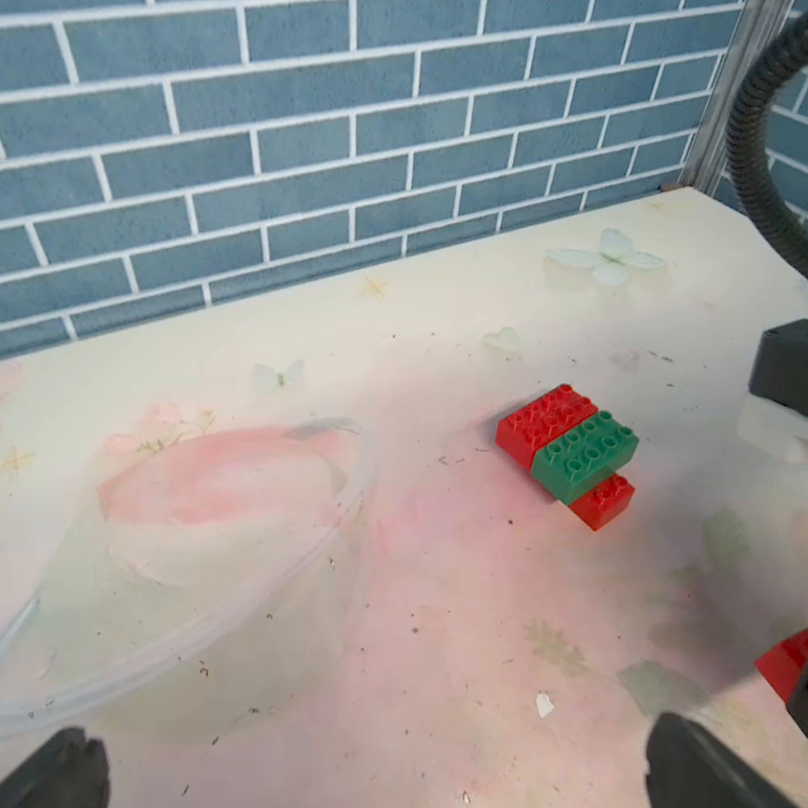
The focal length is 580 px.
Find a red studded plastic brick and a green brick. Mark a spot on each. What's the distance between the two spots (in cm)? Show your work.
Red studded plastic brick: at (561, 409), depth ≈ 37.8 cm
Green brick: at (596, 448), depth ≈ 35.5 cm
Offset in the image plane ≈ 2.6 cm
Depth offset = 37.8 − 35.5 = 2.3 cm
Total distance = √(offset in the image plane² + depth offset²) = √(2.6² + 2.3²) = 3.5 cm
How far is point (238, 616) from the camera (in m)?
0.322
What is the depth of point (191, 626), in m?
0.318
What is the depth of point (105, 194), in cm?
45.6
